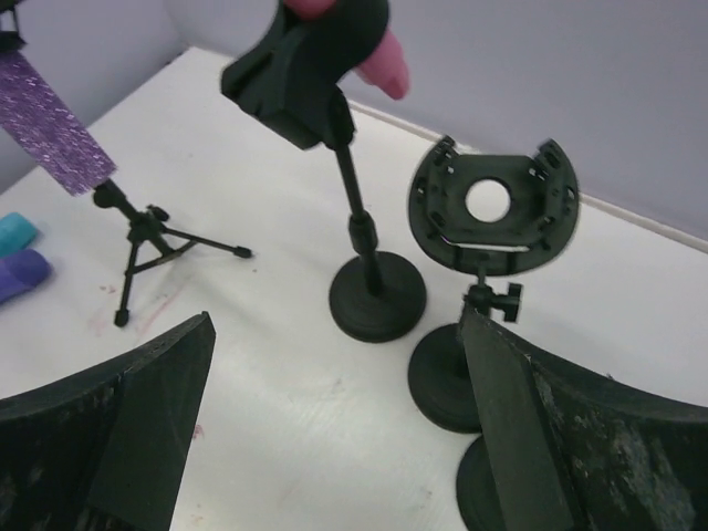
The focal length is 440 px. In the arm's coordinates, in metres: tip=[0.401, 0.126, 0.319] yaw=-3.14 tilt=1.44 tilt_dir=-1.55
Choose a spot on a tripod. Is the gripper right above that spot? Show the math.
Tripod: at (148, 227)
Spot straight below the gripper: (388, 463)
Offset right in the picture ~ -0.257 m
Offset up in the picture ~ 0.239 m
Picture right, in the arm's axes = (cos(yaw), sin(yaw)) = (cos(-3.14), sin(-3.14)) = (-1.000, -0.002)
Picture up, in the arm's axes = (-sin(yaw), cos(yaw)) = (0.002, -1.000)
Move = offset right * picture right + offset up * picture up = -0.257 * (-1.000, -0.002) + 0.239 * (0.002, -1.000) = (0.257, -0.238) m
Goal = tip + move = (0.401, 0.126) + (0.257, -0.238) = (0.658, -0.112) m
Distance to move = sqrt(0.257**2 + (-0.238)**2) = 0.350 m
Lined up (within 0.02 m)? 0.350 >= 0.02, so no
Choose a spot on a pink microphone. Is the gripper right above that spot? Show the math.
Pink microphone: at (384, 71)
Spot straight below the gripper: (388, 463)
Offset right in the picture ~ 0.021 m
Offset up in the picture ~ 0.173 m
Picture right, in the arm's axes = (cos(yaw), sin(yaw)) = (cos(-3.14), sin(-3.14)) = (-1.000, -0.002)
Picture up, in the arm's axes = (-sin(yaw), cos(yaw)) = (0.002, -1.000)
Move = offset right * picture right + offset up * picture up = 0.021 * (-1.000, -0.002) + 0.173 * (0.002, -1.000) = (-0.021, -0.173) m
Goal = tip + move = (0.401, 0.126) + (-0.021, -0.173) = (0.380, -0.047) m
Distance to move = sqrt((-0.021)**2 + (-0.173)**2) = 0.174 m
Lined up (within 0.02 m)? 0.174 >= 0.02, so no
